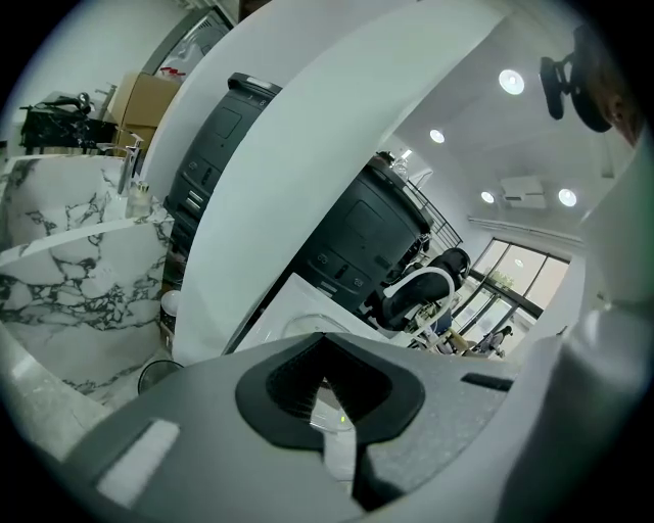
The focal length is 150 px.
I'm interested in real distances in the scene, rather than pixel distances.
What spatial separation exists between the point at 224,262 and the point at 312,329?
281 mm

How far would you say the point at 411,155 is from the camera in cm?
440.4

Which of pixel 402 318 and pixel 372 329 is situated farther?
pixel 402 318

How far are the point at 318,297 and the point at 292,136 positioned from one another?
1.488 ft

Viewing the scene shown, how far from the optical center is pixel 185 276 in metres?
0.34

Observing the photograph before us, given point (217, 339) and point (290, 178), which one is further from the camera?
point (217, 339)

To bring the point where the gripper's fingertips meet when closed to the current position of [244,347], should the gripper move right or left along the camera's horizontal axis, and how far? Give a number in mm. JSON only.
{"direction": "left", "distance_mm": 146}

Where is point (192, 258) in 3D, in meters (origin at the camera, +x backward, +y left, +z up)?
(-0.326, 0.343, -0.005)

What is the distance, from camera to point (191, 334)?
1.331 feet

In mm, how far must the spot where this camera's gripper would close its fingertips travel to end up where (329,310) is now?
409

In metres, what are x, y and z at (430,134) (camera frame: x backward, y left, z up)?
(-3.409, -3.219, 3.754)

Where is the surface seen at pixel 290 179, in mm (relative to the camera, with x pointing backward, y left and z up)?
(-262, 63, 143)

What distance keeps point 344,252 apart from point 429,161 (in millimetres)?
5901

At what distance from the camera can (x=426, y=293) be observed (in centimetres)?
101.1

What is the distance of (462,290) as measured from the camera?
430.9cm

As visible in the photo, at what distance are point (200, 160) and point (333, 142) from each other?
27.91 inches

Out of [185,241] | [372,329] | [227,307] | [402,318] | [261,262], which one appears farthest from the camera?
[402,318]

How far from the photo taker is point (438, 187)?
4.50 meters

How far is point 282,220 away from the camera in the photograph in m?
0.29

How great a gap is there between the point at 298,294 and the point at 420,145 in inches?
240.83

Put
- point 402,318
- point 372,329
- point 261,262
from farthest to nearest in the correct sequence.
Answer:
point 402,318
point 372,329
point 261,262

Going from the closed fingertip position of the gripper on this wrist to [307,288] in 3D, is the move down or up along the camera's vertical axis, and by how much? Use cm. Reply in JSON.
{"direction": "down", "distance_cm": 5.3}

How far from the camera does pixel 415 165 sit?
14.884 ft

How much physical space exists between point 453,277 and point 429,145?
5.27m

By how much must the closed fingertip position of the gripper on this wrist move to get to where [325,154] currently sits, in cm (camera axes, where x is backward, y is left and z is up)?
(-13.5, 0.8, 23.6)

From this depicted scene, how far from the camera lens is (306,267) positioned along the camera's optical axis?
730 mm

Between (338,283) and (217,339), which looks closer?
(217,339)
